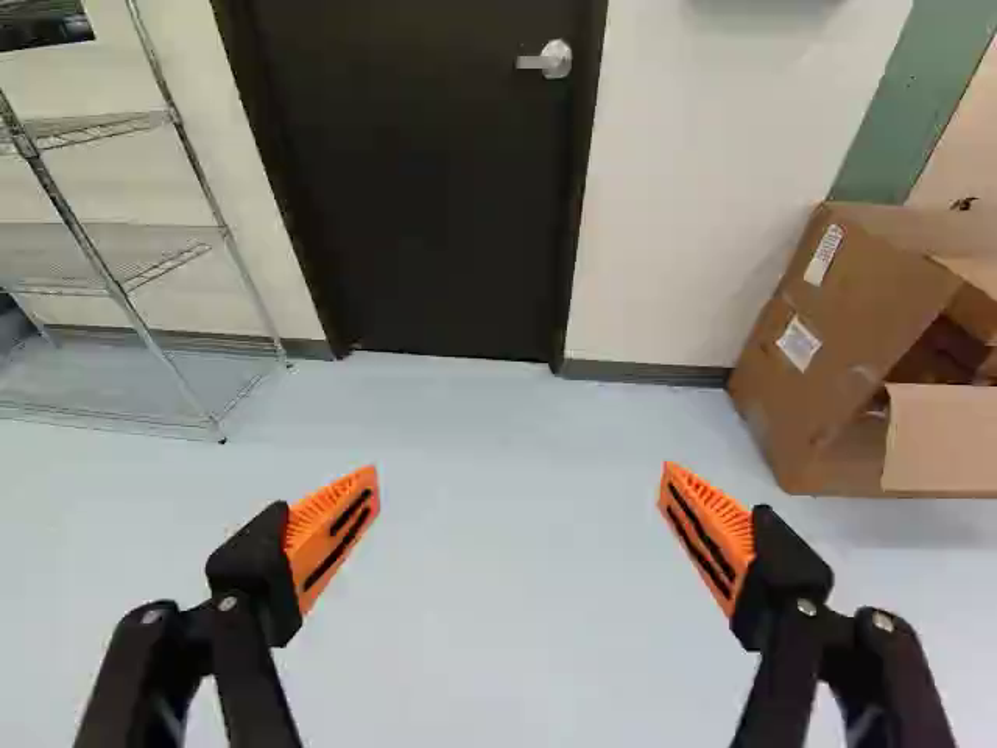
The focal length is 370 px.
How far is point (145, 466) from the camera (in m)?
1.130
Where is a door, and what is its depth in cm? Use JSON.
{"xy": [413, 173], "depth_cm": 117.7}
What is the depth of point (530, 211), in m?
1.214
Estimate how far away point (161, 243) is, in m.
1.308
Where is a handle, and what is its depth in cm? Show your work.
Pixel: (549, 59)
Endpoints: (516, 59), (572, 59)
Size in the image = 572 − 516 = 56 px
Actual size ≈ 14.6 cm
Depth = focal length × actual size / size in the image = 370 × 14.6 / 56 = 96.5 cm
